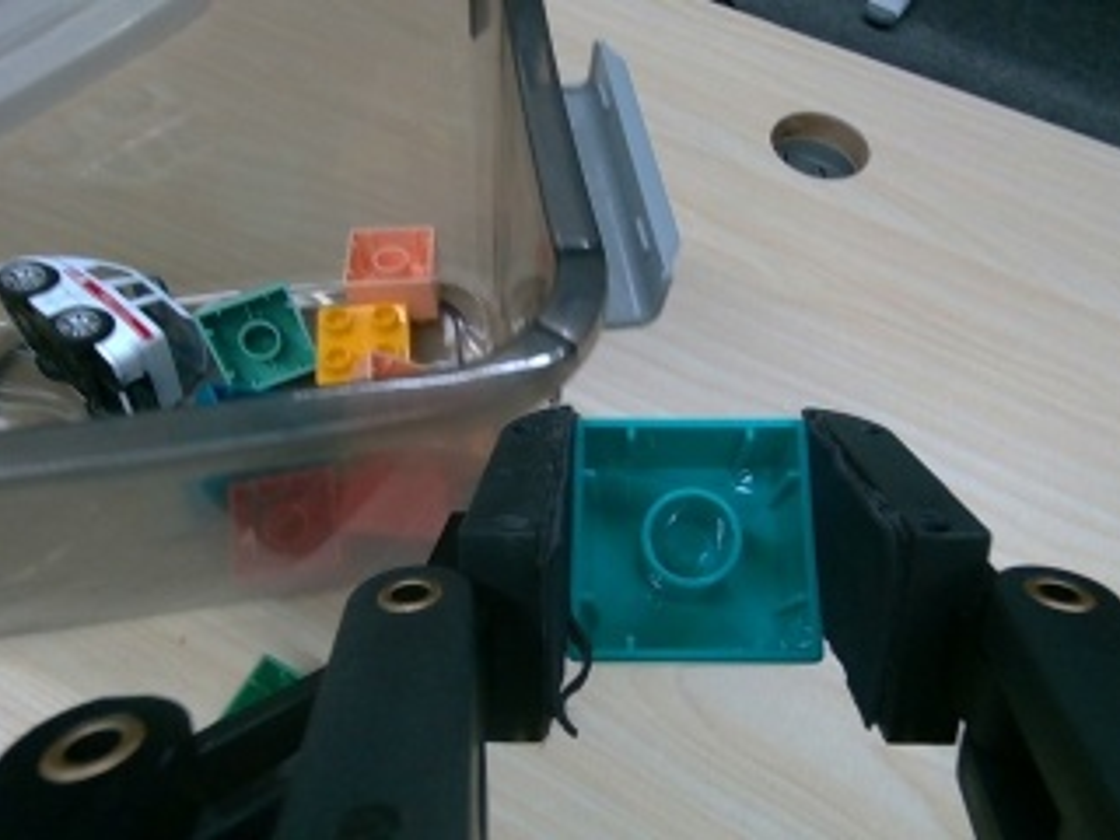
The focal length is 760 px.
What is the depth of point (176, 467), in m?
0.129
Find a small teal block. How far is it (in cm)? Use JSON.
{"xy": [694, 561], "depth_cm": 9.6}
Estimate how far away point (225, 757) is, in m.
0.062
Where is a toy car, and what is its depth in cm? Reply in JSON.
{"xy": [113, 337], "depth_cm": 23.5}
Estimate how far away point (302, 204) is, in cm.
32.3
